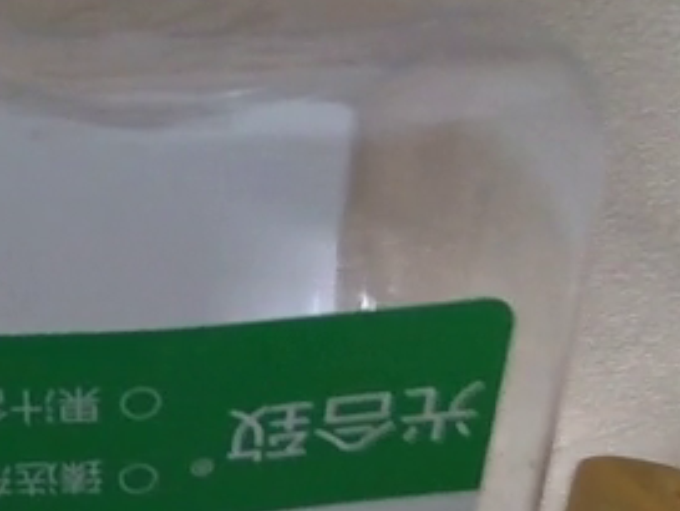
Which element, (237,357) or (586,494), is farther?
(586,494)

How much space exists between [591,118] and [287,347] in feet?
0.202

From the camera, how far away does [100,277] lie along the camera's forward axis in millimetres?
63

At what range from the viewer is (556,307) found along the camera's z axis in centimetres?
12.5

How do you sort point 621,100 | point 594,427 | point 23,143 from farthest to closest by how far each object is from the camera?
1. point 594,427
2. point 621,100
3. point 23,143

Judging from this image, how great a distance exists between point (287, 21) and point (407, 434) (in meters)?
0.045

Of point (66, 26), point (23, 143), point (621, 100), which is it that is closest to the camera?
point (23, 143)

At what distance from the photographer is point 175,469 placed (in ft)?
0.227

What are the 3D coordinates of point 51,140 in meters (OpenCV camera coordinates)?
(-0.018, -0.007, 0.060)

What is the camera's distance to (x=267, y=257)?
6.7cm

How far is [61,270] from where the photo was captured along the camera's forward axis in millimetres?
62

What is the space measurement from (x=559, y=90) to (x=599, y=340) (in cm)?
3.6

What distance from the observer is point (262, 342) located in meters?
0.067

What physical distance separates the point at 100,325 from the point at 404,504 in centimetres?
2.7

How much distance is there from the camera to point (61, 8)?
0.090 m

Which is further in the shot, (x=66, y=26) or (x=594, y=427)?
(x=594, y=427)

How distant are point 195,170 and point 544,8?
0.058 m

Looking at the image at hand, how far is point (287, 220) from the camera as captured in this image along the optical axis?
68mm

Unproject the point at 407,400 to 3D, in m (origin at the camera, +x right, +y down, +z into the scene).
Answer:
(0.004, 0.010, 0.072)

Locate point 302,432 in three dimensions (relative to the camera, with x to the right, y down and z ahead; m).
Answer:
(-0.003, 0.012, 0.071)

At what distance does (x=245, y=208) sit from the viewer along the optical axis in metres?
0.066

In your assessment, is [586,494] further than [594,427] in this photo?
No
